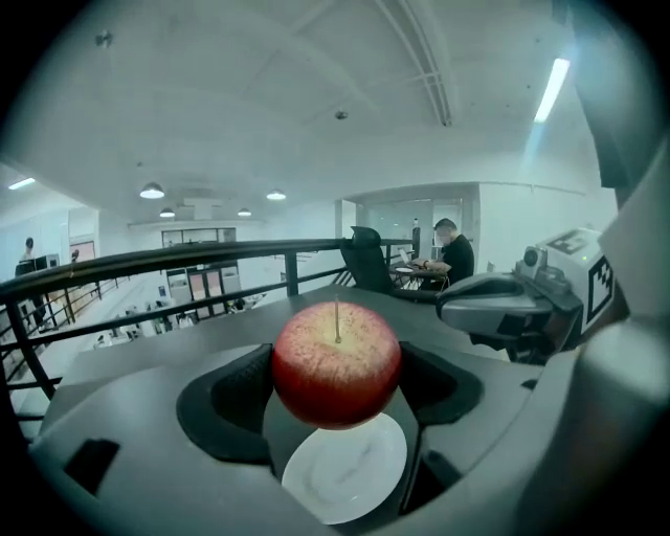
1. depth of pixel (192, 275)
I'd estimate 5.1 m.
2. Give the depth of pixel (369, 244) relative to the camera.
Somewhere near 1.2 m.
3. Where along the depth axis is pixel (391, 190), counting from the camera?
Depth: 3.3 m.
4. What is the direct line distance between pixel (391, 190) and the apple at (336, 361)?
approx 4.0 m
